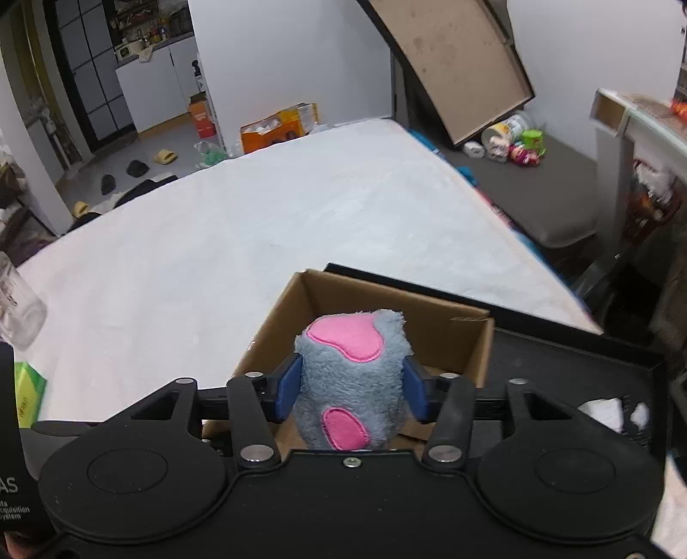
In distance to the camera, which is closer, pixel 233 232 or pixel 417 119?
pixel 233 232

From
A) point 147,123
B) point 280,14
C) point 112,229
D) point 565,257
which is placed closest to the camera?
point 565,257

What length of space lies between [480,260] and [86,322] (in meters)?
0.572

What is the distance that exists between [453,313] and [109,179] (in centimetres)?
228.1

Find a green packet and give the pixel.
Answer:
(28, 394)

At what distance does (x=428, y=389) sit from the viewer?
0.096 metres

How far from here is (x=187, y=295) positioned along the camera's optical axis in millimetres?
382

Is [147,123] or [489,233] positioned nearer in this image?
[489,233]

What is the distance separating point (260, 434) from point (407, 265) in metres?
0.333

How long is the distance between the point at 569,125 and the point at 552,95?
0.095m

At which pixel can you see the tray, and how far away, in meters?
[580,370], 0.264 meters

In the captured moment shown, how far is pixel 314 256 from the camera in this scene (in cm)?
40.4

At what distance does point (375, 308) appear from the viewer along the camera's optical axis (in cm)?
24.5

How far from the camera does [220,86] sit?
1167 millimetres

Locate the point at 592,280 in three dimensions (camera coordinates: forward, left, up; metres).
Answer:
(0.543, -0.516, 0.008)

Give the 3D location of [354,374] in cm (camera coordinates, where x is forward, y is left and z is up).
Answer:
(12.2, -0.1, -3.5)

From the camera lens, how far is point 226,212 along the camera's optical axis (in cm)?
49.1

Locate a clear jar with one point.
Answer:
[17, 310]

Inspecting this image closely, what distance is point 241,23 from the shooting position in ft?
3.203

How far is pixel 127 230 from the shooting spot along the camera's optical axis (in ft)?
1.647

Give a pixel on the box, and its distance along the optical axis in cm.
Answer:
(438,318), 22.4 cm
